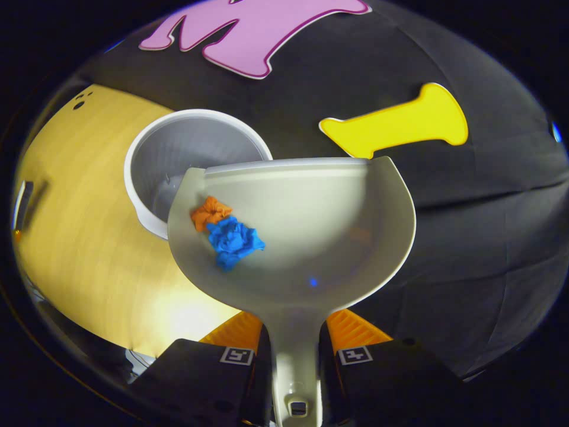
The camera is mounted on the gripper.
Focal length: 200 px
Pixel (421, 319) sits 37.1 centimeters from the camera.
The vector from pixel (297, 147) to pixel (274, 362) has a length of 45.3 centimeters.
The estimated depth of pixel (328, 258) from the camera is 16.6 centimeters.
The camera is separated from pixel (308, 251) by 17.3 centimeters.
